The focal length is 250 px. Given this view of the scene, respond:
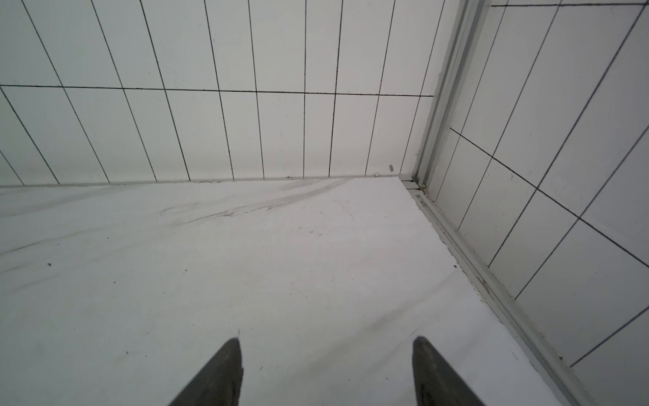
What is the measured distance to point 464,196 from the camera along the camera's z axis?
40.9cm

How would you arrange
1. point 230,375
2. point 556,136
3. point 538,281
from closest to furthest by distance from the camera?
point 230,375 → point 556,136 → point 538,281

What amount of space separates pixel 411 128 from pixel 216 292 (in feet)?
1.358

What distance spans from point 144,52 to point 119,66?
0.135ft

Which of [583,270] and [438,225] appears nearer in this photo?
[583,270]

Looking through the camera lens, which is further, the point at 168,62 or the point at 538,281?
the point at 168,62

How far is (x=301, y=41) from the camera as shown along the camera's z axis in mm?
373

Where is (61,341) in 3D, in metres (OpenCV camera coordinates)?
(-0.237, 0.117, 0.223)

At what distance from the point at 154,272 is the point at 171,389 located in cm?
13.2

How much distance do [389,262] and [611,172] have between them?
22.4cm

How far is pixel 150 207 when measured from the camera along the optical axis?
37.6 centimetres

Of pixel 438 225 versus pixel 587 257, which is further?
pixel 438 225

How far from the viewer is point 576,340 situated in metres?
0.252

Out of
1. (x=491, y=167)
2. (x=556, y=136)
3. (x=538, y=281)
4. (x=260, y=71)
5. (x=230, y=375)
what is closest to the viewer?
(x=230, y=375)

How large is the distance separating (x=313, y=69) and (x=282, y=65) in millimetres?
49

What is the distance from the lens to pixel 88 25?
1.082ft

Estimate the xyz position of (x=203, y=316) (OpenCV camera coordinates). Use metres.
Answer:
(-0.122, 0.108, 0.251)

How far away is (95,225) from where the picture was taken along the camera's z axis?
33.9 centimetres

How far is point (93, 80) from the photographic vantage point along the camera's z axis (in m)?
0.363

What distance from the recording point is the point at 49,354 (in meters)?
0.213

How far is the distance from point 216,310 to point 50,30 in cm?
40.3

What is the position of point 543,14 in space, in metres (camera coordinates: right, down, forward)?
(0.242, -0.195, 0.278)

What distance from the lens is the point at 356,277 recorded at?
0.990 feet
